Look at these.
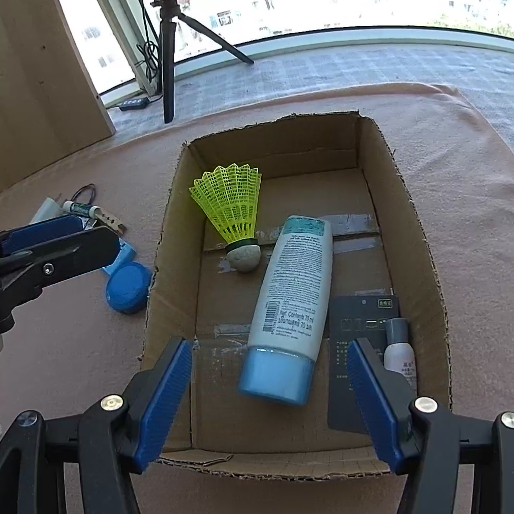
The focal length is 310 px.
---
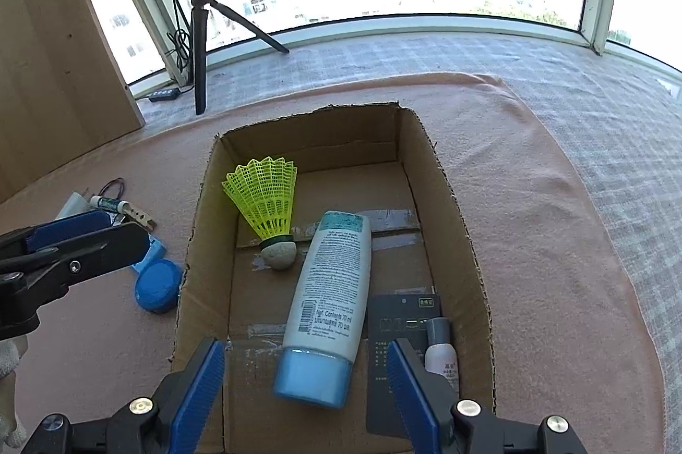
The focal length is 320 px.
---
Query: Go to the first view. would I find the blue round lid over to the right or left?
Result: Left.
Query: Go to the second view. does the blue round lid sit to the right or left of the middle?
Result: Left.
